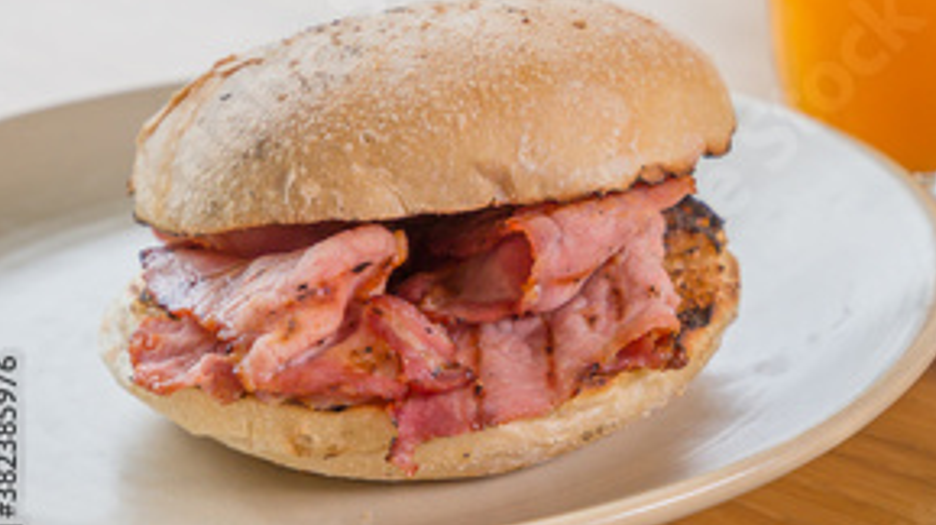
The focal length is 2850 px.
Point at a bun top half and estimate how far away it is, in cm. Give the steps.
Location: (432, 118)
Edges: (140, 157), (717, 79)
Apparent size = sqrt((717 - 140)**2 + (157 - 79)**2) = 582 px
Actual size ~ 12.0 cm
Distance from the camera = focal length * actual size / apparent size = 2850 * 12.0 / 582 = 58.8 cm
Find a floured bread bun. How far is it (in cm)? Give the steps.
Location: (477, 448)
Edges: (153, 409), (717, 345)
Apparent size = sqrt((717 - 153)**2 + (409 - 345)**2) = 568 px
Actual size ~ 11.5 cm
Distance from the camera = focal length * actual size / apparent size = 2850 * 11.5 / 568 = 57.7 cm
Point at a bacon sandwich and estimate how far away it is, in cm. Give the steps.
Location: (429, 238)
Edges: (105, 322), (727, 147)
Apparent size = sqrt((727 - 105)**2 + (322 - 147)**2) = 646 px
Actual size ~ 13.3 cm
Distance from the camera = focal length * actual size / apparent size = 2850 * 13.3 / 646 = 58.7 cm
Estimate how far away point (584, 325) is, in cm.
59.1
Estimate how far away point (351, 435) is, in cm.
57.1
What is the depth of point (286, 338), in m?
0.566
